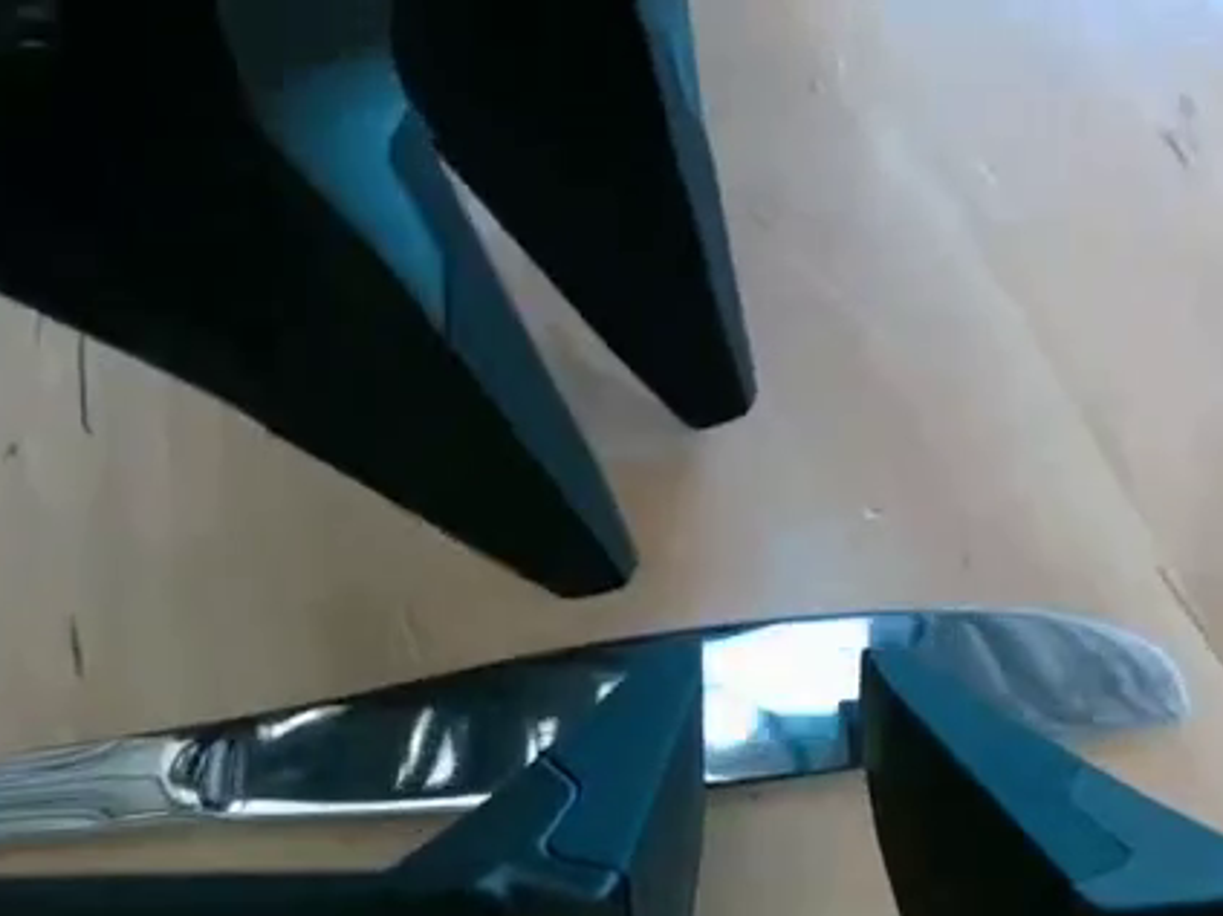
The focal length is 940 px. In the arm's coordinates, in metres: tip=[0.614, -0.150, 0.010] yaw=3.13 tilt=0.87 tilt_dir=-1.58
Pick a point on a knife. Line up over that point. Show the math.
Knife: at (770, 694)
Going straight down, the gripper lands at: (787, 709)
Offset right in the picture ≈ -0.002 m
Offset up in the picture ≈ 0.002 m
Picture right, in the arm's axes = (cos(yaw), sin(yaw)) = (cos(3.13), sin(3.13)) = (-1.000, 0.012)
Picture up, in the arm's axes = (-sin(yaw), cos(yaw)) = (-0.012, -1.000)
Move = offset right × picture right + offset up × picture up = -0.002 × (-1.000, 0.012) + 0.002 × (-0.012, -1.000) = (0.002, -0.002) m
Target = tip + move = (0.614, -0.150) + (0.002, -0.002) = (0.616, -0.152) m
Distance to move = √(0.002² + (-0.002)²) = 0.003 m
Lined up already (within 0.02 m)? 0.003 < 0.02, so yes
